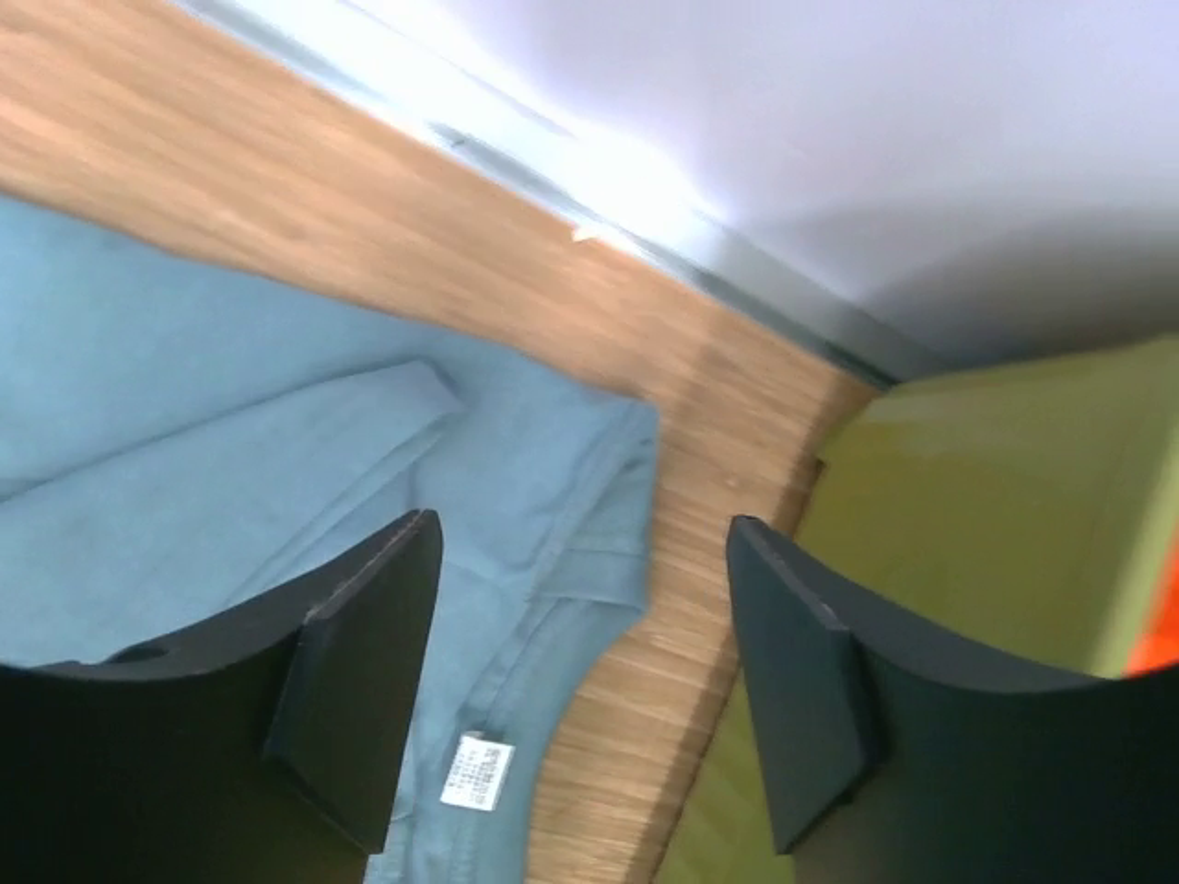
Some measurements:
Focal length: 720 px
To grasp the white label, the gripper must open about 2.1 cm.
